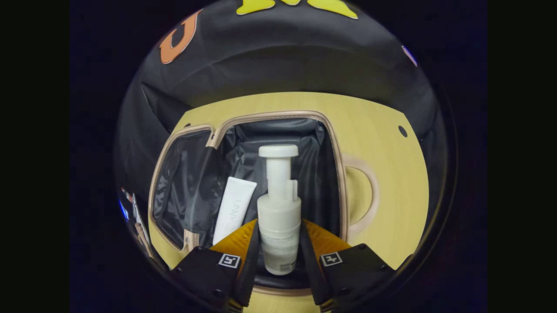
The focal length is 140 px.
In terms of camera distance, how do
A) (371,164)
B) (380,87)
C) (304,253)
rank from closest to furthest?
(304,253)
(371,164)
(380,87)

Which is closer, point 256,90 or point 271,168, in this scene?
point 271,168

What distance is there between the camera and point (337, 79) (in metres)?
0.361

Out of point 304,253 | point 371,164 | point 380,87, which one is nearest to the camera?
point 304,253

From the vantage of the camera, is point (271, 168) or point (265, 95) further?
point (265, 95)

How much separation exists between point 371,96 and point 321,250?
0.565 metres

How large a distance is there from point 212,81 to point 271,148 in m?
0.540

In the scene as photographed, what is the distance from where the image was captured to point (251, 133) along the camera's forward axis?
28.7 cm

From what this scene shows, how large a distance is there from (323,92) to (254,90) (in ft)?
0.868

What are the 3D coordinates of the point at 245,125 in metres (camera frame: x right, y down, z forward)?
(-0.074, -0.078, 0.271)

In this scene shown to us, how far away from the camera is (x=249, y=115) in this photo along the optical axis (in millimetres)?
257

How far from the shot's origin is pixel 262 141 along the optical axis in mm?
301

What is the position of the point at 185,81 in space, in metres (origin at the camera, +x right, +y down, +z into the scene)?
(-0.413, -0.381, 0.382)

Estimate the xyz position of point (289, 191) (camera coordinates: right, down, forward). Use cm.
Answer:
(0.6, 2.7, 9.7)

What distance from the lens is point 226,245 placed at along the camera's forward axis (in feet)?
0.256

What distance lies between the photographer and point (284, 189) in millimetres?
96

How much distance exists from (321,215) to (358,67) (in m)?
0.489

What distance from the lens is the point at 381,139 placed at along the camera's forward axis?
0.955 ft

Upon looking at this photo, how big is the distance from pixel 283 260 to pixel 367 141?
0.333 meters

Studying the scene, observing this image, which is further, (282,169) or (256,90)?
(256,90)

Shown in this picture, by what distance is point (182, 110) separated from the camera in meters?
0.492

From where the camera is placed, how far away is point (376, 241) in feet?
0.561

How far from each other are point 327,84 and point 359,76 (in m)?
0.124
